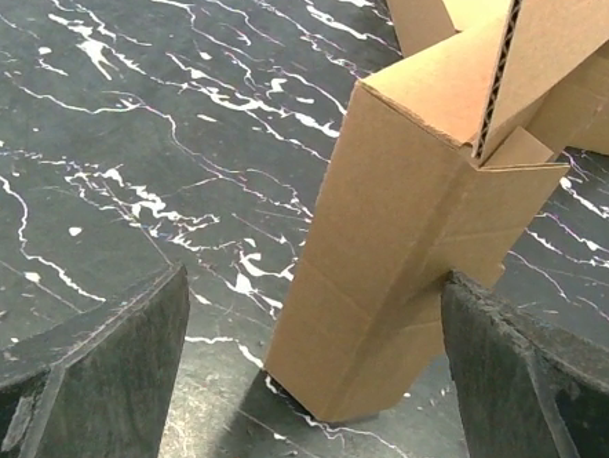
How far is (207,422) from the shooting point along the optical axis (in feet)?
0.641

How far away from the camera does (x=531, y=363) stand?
8.7 centimetres

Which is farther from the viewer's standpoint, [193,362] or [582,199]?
[582,199]

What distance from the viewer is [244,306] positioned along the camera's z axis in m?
0.230

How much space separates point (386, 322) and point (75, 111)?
0.662ft

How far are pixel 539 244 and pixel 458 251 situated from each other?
0.663 ft

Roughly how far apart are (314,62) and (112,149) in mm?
164

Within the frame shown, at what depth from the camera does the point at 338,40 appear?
396 millimetres

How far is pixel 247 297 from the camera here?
9.19 inches

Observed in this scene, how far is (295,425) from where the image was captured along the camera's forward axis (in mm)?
204

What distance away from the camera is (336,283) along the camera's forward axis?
156 mm

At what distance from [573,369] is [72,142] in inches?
9.53

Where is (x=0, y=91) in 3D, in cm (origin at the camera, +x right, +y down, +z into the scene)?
(-14.9, -6.8, 26.6)

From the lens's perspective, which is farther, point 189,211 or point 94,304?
point 189,211

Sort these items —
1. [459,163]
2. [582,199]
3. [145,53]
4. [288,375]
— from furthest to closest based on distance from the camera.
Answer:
1. [582,199]
2. [145,53]
3. [288,375]
4. [459,163]

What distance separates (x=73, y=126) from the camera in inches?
10.45

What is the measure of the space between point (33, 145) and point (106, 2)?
13.8 centimetres

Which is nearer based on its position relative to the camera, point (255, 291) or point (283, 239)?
point (255, 291)

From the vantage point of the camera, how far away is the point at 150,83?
303mm

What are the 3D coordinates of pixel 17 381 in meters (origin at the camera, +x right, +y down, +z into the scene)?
(-0.039, 0.021, 0.074)

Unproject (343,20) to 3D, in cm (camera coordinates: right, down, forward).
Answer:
(3.1, -16.4, 41.9)

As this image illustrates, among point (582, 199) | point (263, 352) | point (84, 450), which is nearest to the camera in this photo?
point (84, 450)
